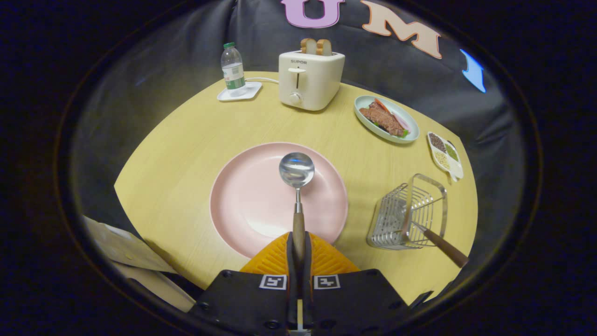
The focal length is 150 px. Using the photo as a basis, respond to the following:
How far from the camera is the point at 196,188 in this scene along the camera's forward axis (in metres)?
0.242

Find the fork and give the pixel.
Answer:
[440, 245]

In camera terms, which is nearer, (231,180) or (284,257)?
(284,257)

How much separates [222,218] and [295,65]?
1.169 feet

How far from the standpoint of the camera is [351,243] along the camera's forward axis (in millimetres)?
208

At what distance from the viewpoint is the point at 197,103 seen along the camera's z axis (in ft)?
1.297

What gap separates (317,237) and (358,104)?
0.399 metres

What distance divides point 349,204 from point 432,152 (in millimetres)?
302

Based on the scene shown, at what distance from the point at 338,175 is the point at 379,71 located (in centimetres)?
57.8

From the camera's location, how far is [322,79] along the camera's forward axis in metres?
0.261

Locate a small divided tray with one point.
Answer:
(445,155)

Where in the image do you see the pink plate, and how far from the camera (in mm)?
(247, 200), 230 mm

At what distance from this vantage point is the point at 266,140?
1.005 feet

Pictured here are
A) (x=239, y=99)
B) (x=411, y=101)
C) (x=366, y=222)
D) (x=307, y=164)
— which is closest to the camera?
(x=307, y=164)

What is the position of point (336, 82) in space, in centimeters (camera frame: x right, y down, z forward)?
(9.6, -29.1, 34.6)

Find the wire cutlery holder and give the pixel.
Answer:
(406,213)

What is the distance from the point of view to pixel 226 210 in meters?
0.214

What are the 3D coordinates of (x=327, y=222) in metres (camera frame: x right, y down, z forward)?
(0.038, 0.081, 0.211)

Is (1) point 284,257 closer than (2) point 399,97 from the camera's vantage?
Yes

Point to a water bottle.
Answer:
(232,67)

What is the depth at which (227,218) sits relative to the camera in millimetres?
207

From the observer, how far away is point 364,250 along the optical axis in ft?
0.658

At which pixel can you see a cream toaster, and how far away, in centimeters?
(310, 79), 26.4 centimeters
